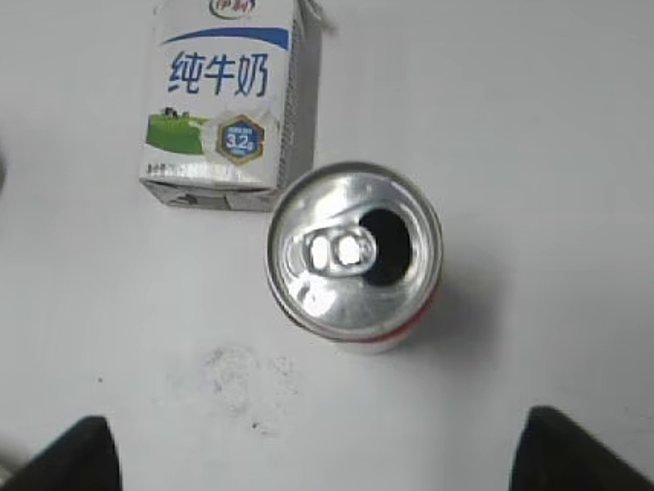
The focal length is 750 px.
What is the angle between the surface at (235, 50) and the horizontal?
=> 16°
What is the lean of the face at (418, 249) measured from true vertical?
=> 84°
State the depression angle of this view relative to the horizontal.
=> 79°
